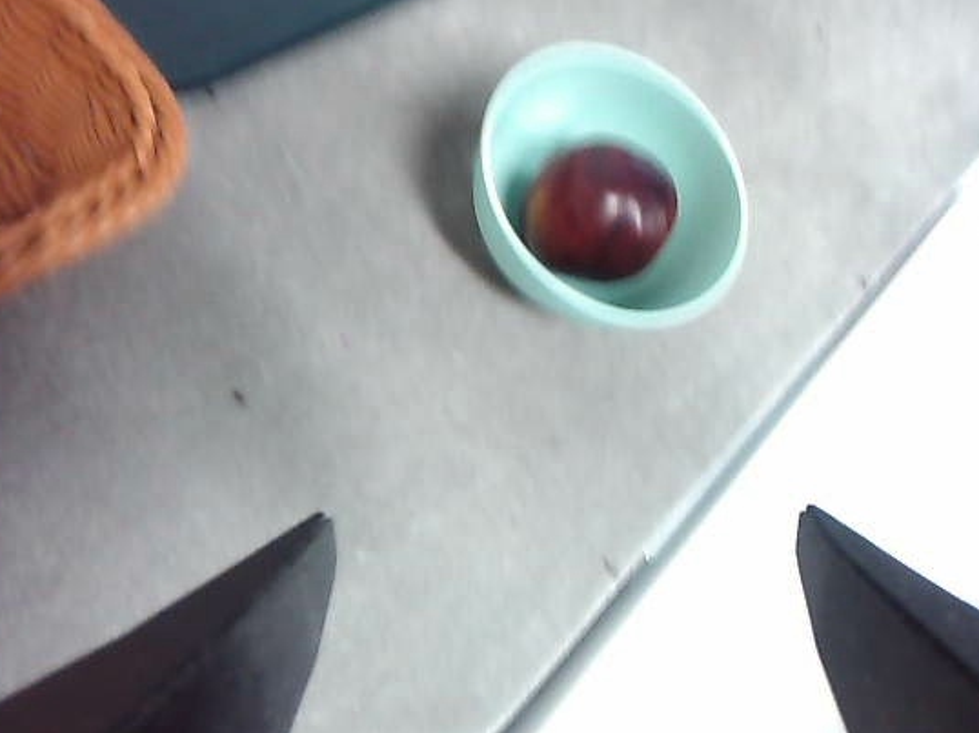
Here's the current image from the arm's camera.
Prompt: What depth does the camera see the bowl at?
Response: ~36.2 centimetres

Prompt: Jaw opening for the dark maroon plum?
Response: ~5.9 centimetres

